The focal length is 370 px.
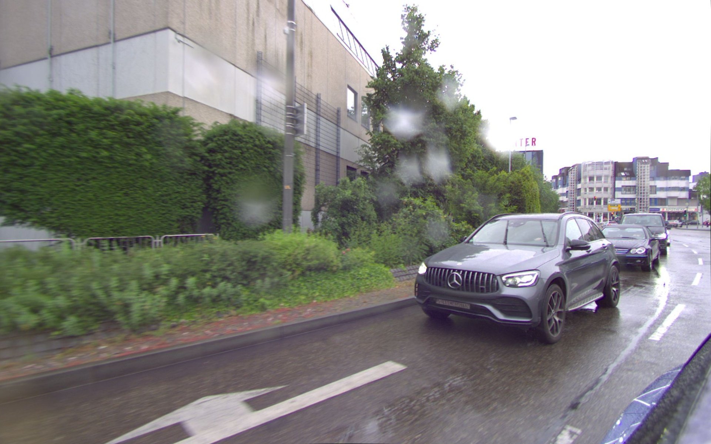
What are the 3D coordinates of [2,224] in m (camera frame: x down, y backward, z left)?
(0.12, -7.38, 7.00)

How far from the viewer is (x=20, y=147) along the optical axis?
7.04 m

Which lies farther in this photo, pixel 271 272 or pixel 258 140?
pixel 258 140

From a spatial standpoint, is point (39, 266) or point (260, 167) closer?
point (39, 266)

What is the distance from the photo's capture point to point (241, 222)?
999 centimetres

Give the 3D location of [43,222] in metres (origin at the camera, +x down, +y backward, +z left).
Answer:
(0.10, -7.33, 6.13)

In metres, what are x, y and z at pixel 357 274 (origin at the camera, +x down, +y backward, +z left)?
(1.08, -7.30, -0.14)

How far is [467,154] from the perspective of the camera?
29.7 m

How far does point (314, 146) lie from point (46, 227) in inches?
461

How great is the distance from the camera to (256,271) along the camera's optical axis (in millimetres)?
5683

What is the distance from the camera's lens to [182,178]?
911 centimetres

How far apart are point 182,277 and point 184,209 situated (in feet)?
15.3

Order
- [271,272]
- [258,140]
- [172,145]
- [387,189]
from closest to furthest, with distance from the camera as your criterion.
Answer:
[271,272] → [172,145] → [258,140] → [387,189]

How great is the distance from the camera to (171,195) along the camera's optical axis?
8906 mm

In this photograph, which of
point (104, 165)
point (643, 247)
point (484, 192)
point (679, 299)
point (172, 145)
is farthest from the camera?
point (484, 192)

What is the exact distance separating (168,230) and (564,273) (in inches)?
328

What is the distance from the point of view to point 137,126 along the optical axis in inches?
321

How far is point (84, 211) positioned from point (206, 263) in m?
4.37

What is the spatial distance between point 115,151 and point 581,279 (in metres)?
9.13

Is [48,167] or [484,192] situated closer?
[48,167]

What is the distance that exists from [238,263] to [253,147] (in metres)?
5.28

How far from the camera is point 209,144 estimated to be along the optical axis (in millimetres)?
9392

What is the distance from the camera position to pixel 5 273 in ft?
12.9
